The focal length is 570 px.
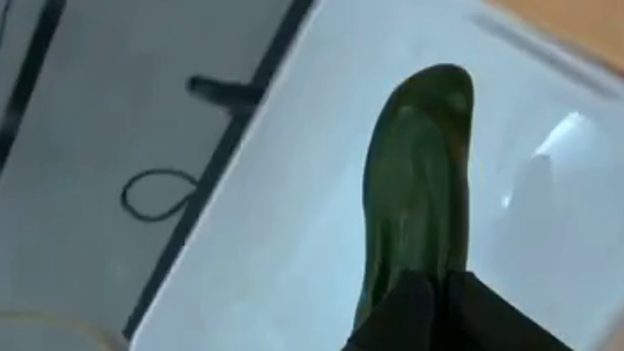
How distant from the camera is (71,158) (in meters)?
1.588

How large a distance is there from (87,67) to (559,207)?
1.513 meters

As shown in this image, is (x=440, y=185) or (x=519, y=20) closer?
(x=440, y=185)

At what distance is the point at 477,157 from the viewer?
0.801 ft

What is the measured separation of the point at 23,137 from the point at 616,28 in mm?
1723

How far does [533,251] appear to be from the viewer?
0.232 metres

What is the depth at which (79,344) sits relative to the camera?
1579 mm

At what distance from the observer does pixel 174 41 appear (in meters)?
1.408

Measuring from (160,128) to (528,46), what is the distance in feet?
4.336

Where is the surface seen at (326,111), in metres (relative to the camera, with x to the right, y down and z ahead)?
(0.006, -0.024, 0.217)

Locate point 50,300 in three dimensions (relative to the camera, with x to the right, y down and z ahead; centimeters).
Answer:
(-70.6, 34.5, 163.6)

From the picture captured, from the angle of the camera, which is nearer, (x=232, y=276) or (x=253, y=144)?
(x=253, y=144)

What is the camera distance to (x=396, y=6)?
192mm

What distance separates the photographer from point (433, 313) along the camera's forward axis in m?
0.084

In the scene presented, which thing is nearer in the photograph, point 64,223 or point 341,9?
point 341,9

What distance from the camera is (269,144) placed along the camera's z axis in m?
0.215

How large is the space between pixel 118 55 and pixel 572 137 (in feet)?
4.685

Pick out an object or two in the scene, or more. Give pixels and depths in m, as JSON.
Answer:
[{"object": "white bin", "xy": [610, 214], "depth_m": 0.217}]
